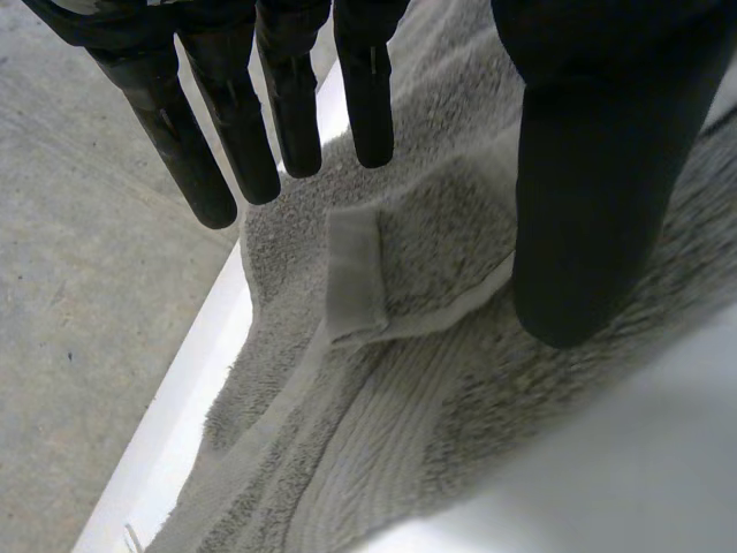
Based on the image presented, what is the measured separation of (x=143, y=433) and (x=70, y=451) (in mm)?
74

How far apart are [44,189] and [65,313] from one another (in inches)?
5.59

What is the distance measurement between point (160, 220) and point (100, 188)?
0.074 m

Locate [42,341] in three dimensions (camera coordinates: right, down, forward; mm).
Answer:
(-350, 66, 478)

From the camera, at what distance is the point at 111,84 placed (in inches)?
22.03

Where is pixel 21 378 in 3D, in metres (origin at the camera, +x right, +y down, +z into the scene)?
(-0.360, 0.102, 0.463)

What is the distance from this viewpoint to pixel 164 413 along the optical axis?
477 millimetres

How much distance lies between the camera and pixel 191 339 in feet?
1.773

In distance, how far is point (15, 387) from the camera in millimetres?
460

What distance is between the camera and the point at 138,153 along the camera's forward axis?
56.6 centimetres

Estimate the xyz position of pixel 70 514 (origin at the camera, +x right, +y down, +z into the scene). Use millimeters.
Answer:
(-313, 245, 469)

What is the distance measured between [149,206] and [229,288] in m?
0.156

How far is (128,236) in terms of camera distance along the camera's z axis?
1.784 feet

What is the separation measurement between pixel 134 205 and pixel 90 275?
0.100 metres

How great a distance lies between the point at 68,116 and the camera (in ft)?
1.729

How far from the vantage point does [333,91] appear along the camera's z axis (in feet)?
2.155

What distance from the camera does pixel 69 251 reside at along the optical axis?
0.506 m

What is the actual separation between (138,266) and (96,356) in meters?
0.114
